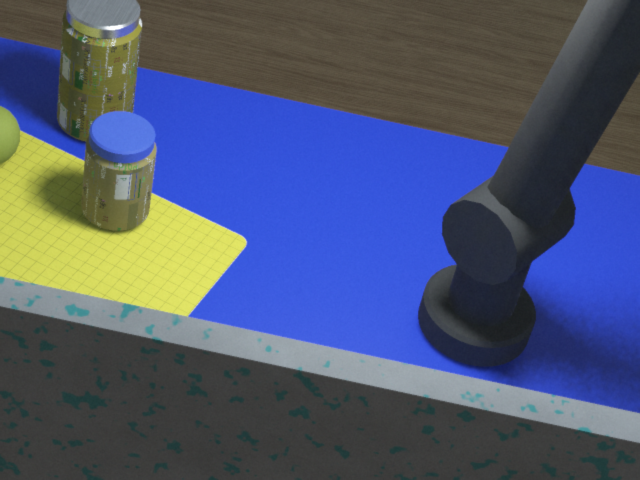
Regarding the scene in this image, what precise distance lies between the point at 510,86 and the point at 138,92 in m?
1.700

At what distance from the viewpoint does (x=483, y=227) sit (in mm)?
1339

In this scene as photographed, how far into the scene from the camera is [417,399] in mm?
769

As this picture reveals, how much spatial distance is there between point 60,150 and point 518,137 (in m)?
0.512

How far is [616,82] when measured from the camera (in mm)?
1203

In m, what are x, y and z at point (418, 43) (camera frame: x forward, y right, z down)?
(3.286, 0.214, -0.427)

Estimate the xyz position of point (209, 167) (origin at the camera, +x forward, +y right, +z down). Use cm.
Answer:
(158.0, -11.5, -7.6)

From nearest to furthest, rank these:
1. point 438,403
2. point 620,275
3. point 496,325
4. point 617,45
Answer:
point 438,403 < point 617,45 < point 496,325 < point 620,275

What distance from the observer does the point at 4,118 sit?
1498 millimetres

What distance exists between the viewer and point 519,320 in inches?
56.84

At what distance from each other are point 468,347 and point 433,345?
0.129ft

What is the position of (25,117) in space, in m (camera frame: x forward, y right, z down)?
(1.589, -0.309, -0.129)

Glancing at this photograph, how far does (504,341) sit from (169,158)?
40.9 cm

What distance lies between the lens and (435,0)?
11.204ft

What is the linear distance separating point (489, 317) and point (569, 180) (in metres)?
0.183

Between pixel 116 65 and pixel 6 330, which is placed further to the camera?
pixel 116 65

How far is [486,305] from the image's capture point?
4.629ft

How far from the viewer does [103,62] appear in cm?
149.8

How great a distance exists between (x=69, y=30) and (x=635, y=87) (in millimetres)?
2042

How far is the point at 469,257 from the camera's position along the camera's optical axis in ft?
4.490

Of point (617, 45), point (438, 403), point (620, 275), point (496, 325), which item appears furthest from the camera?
point (620, 275)

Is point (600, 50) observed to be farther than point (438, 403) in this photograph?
Yes

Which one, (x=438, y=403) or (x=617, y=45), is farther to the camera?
(x=617, y=45)
